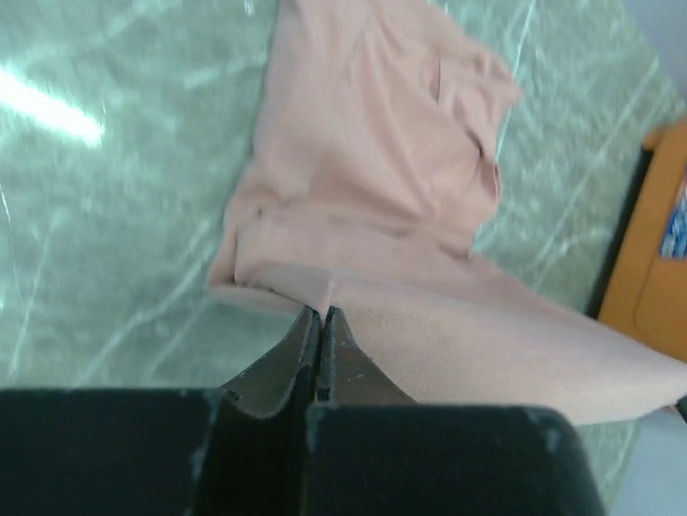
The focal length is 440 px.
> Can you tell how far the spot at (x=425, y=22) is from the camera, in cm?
34.3
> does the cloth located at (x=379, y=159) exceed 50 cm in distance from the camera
Nope
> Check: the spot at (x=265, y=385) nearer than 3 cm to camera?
Nope
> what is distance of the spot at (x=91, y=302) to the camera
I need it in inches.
10.3
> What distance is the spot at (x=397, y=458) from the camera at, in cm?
3.1
